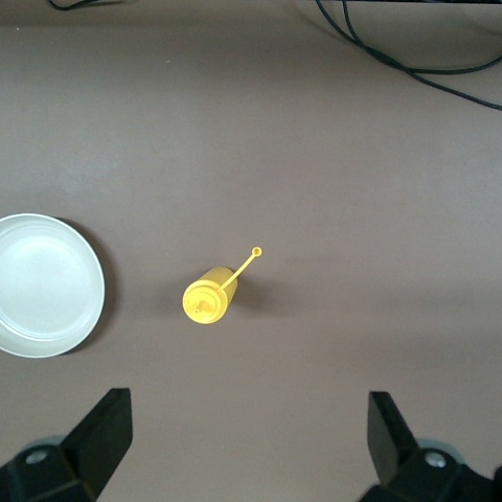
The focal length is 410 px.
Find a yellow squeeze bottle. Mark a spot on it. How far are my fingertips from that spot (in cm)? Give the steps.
Where the fingertips would meet: pixel (253, 400), depth ≈ 16.4 cm
Yellow squeeze bottle: pixel (206, 298), depth ≈ 42.8 cm
Ahead = object depth − fingertip depth = 42.8 − 16.4 = 26.4 cm
Right of the fingertips ≈ -6.7 cm
Down from the fingertips ≈ -1.2 cm
Total distance = √(ahead² + right² + down²) = √(26.4² + (-6.7)² + (-1.2)²) = 27.3 cm
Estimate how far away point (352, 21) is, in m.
0.539
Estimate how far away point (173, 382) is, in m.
0.587
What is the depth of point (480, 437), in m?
0.589
